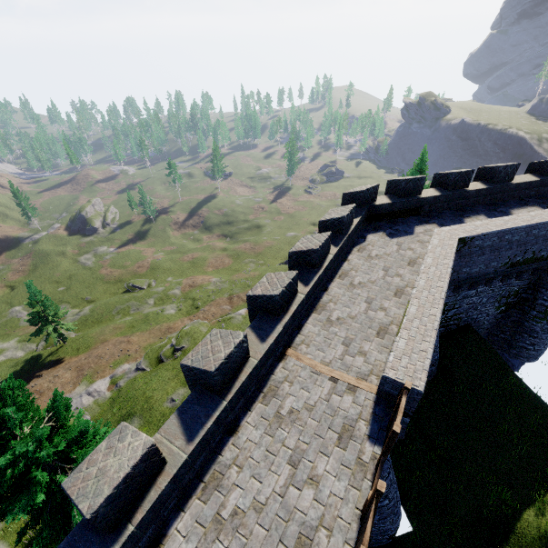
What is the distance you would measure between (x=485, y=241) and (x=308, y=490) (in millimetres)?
12480

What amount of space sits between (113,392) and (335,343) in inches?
1097

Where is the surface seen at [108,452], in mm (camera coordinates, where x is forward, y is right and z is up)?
(5579, -3176, -3426)

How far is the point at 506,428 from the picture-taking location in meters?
13.2

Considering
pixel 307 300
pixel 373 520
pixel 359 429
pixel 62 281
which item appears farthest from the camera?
pixel 62 281

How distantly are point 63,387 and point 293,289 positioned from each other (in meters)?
34.4

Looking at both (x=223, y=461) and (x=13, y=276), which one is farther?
(x=13, y=276)

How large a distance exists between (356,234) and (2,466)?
16.1m

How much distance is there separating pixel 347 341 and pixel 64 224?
293 feet

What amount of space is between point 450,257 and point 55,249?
79.8 meters

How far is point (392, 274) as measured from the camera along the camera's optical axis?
1217 centimetres

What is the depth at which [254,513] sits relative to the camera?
6098 millimetres

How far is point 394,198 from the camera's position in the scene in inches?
615

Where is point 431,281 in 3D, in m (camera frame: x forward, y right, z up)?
(10.18, 5.53, -0.26)

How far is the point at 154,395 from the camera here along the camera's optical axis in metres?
25.5

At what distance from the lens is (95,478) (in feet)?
16.8

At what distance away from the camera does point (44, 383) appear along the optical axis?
3188 cm

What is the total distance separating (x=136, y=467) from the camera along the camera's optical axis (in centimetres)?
518

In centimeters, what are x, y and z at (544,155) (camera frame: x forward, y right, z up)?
(7427, 6930, 3019)

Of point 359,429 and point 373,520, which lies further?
point 359,429

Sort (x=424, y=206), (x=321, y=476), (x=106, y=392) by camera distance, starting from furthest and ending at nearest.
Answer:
(x=106, y=392) > (x=424, y=206) > (x=321, y=476)

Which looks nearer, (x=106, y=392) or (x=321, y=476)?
(x=321, y=476)

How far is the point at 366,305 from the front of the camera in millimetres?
10817
